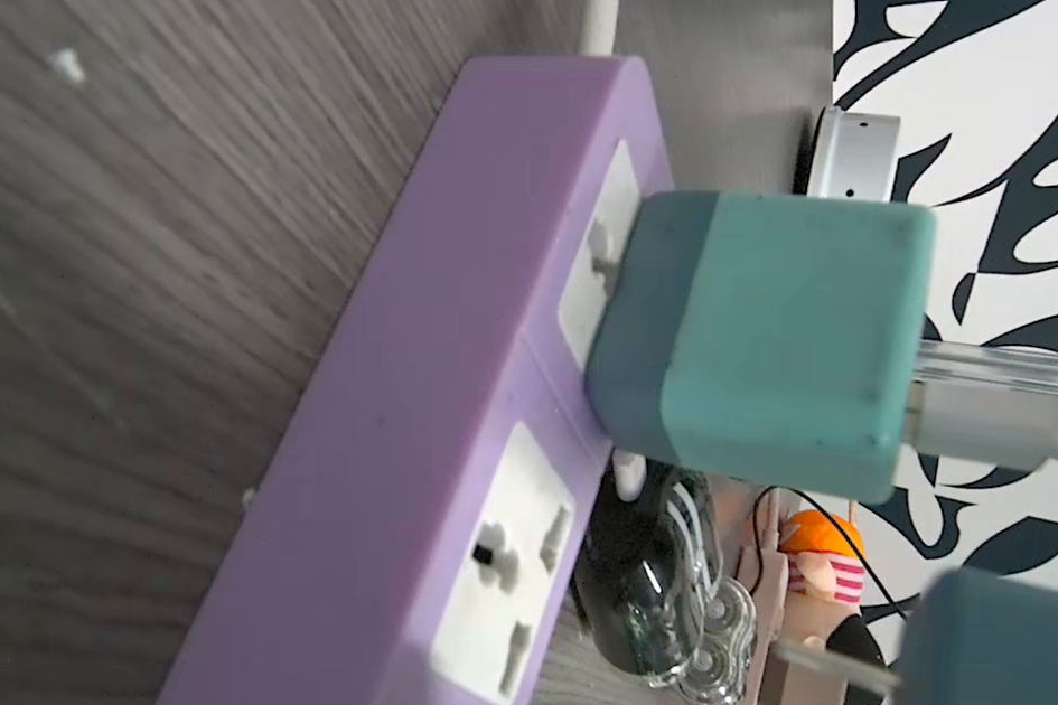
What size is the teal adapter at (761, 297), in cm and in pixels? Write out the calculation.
Real span ≈ 4.3 cm
Endpoints: (735, 475), (776, 196)
Apparent span = sqrt((776 - 735)^2 + (475 - 196)^2) = 282 px
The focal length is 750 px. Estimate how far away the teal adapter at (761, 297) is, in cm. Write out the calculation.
Depth = focal length * real span / apparent span = 750 * 4.3 / 282 = 11.4 cm
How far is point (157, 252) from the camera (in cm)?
8.6
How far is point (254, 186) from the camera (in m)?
0.097
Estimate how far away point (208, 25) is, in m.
0.087
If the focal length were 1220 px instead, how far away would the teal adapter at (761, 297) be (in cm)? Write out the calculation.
Depth = focal length * real span / apparent span = 1220 * 4.3 / 282 = 18.6 cm
